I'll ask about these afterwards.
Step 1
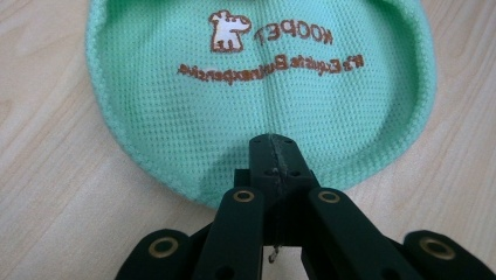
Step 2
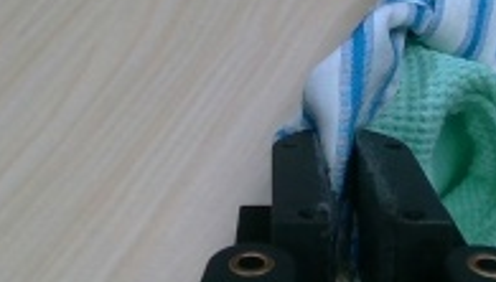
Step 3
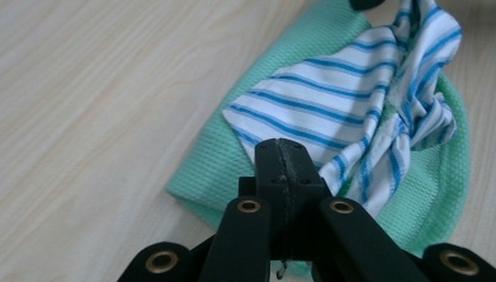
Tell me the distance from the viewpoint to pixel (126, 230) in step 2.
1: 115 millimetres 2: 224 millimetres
2
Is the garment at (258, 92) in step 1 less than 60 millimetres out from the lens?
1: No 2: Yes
1
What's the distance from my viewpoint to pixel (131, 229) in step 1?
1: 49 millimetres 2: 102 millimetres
2
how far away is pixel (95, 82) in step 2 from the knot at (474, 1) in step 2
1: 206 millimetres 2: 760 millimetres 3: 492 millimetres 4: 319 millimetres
1
